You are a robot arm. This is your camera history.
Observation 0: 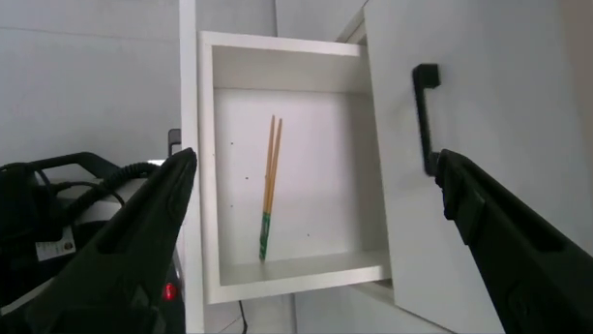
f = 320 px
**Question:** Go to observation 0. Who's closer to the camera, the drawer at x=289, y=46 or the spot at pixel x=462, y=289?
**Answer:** spot at pixel x=462, y=289

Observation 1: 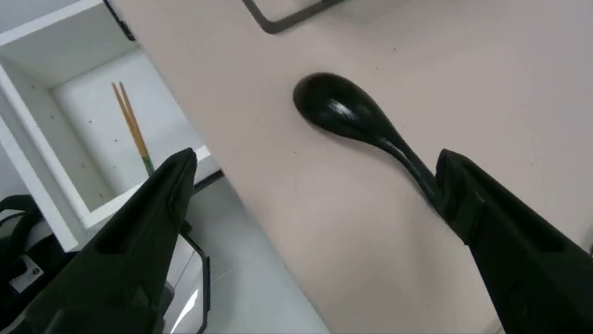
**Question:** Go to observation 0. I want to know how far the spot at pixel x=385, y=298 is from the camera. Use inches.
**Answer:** 15.2

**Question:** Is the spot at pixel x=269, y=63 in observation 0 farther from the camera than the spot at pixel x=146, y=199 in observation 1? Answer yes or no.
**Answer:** Yes.

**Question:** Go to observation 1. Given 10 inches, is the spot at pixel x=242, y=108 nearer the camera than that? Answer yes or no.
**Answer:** Yes.

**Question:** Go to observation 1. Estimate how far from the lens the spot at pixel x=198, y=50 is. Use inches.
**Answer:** 8.5

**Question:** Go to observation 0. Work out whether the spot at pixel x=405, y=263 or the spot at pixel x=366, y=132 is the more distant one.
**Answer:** spot at pixel x=366, y=132

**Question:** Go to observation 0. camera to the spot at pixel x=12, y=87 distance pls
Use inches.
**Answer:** 30.1

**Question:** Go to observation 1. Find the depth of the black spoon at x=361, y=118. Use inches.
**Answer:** 8.0

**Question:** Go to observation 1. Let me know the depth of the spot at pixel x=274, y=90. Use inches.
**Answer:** 8.7

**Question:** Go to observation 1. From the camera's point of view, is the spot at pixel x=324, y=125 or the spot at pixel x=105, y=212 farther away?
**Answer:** spot at pixel x=105, y=212

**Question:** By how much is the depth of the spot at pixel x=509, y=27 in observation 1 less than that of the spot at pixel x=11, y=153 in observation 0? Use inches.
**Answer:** 18.7

